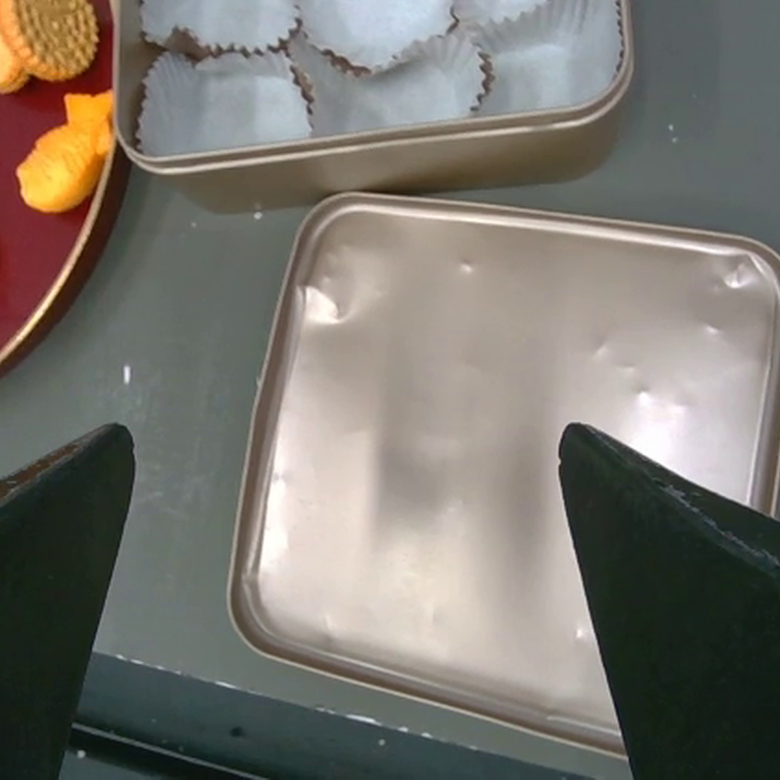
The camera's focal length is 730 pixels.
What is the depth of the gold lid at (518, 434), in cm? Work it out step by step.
True size ≈ 18.9 cm
Endpoints: (472, 709), (555, 215)
Apparent size = √((555 - 472)² + (709 - 215)²) = 501 px
Distance = focal length · true size / apparent size = 730 · 18.9 / 501 = 27.5 cm
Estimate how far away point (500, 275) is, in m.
0.283
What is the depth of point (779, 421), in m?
0.252
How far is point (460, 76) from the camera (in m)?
0.278
